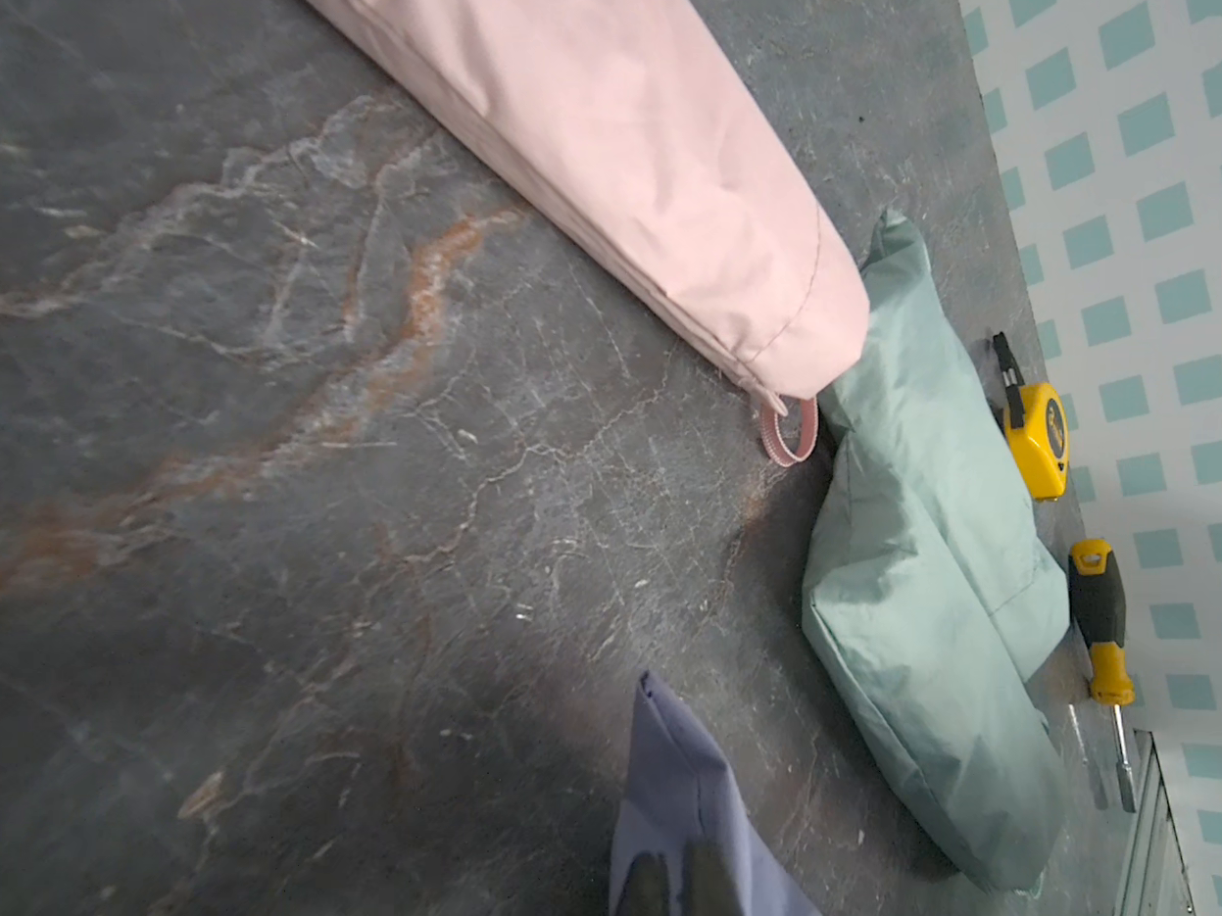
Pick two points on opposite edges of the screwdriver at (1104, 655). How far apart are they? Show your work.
Physical size ≈ 18.5 cm
Endpoints: (1088, 539), (1127, 811)
Size in the image = √((1127 - 1088)² + (811 - 539)²) = 275 px
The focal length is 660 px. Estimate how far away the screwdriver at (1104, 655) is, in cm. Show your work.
Depth = focal length · physical size / size in the image = 660 · 18.5 / 275 = 44.4 cm
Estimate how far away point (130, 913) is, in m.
0.091
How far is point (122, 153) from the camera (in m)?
0.103
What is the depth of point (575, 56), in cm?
12.4
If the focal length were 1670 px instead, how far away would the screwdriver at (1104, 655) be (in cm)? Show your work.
Depth = focal length · physical size / size in the image = 1670 · 18.5 / 275 = 112.3 cm
